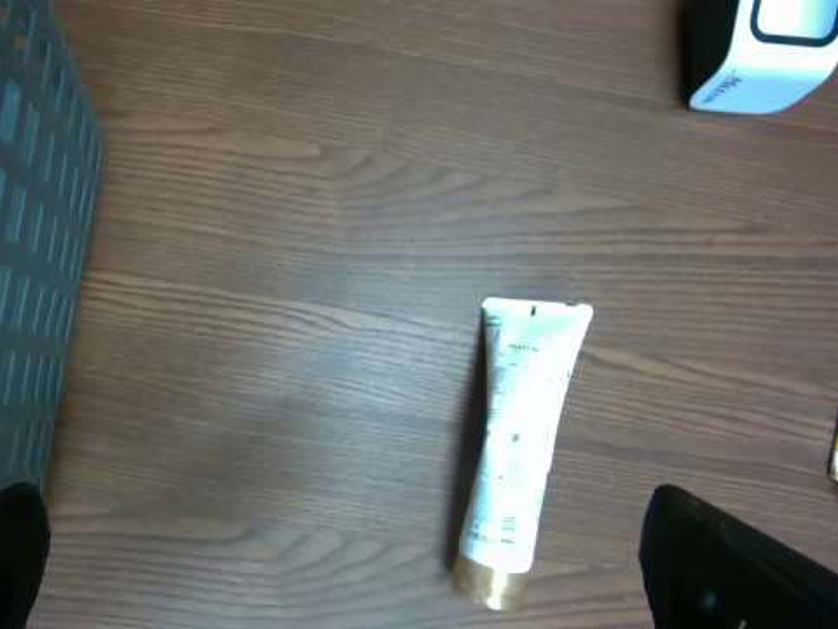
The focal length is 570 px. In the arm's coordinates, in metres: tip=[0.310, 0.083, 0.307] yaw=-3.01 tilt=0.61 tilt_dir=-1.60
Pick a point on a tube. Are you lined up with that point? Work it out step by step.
Tube: pixel (533, 329)
Where the gripper would land if lowered straight down: (283, 425)
Error right in the image ≈ 0.173 m
Error up in the image ≈ 0.070 m
Image right, in the arm's axes = (cos(yaw), sin(yaw)) = (cos(-3.01), sin(-3.01)) = (-0.991, -0.131)
Image up, in the arm's axes = (-sin(yaw), cos(yaw)) = (0.131, -0.991)
Move = error right × image right + error up × image up = 0.173 × (-0.991, -0.131) + 0.070 × (0.131, -0.991) = (-0.162, -0.092) m
Goal = tip + move = (0.310, 0.083) + (-0.162, -0.092) = (0.148, -0.009) m
Length of the move = √((-0.162)² + (-0.092)²) = 0.186 m
Lined up (within 0.02 m)? 0.186 ≥ 0.02, so no
